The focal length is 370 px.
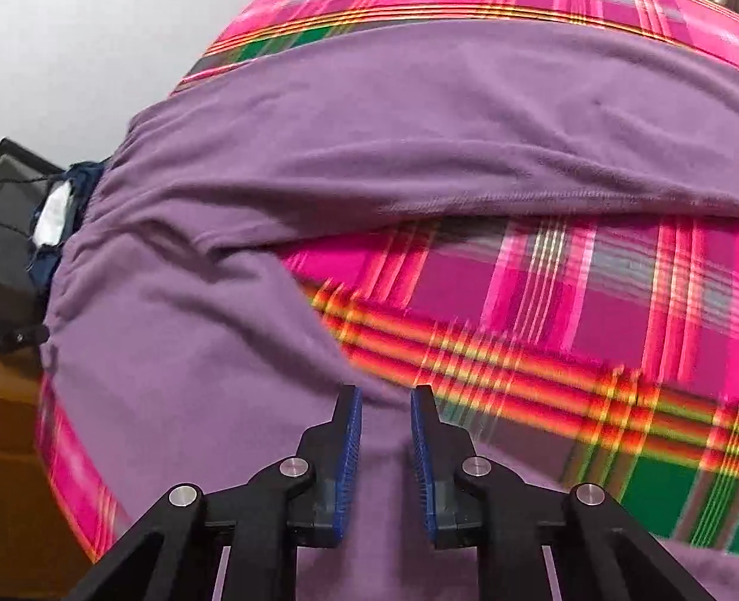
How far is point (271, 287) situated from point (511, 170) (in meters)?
0.136

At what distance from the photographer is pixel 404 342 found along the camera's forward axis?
16.5 centimetres

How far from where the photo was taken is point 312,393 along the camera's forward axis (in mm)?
164

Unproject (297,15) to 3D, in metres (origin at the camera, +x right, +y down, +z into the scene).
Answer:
(-0.085, -0.316, 0.314)

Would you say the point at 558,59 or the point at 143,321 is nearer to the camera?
the point at 558,59

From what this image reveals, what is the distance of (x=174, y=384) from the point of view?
7.50 inches

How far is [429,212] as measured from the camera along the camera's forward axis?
175 millimetres

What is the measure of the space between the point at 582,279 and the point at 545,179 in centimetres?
5.1

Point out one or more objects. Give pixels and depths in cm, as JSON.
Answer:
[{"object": "pink plaid bed", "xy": [689, 308], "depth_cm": 12.0}]

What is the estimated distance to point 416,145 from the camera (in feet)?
0.582

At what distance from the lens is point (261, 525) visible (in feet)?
0.194

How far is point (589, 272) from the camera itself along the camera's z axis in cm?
14.3

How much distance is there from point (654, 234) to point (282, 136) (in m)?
0.229

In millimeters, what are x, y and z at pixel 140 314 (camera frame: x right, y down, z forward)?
(-164, 10, 226)

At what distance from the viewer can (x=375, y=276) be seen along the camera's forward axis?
0.593 feet

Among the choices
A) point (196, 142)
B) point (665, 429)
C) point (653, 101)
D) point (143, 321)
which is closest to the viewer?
point (665, 429)

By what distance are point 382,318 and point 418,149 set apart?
0.287 feet

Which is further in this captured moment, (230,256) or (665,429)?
(230,256)
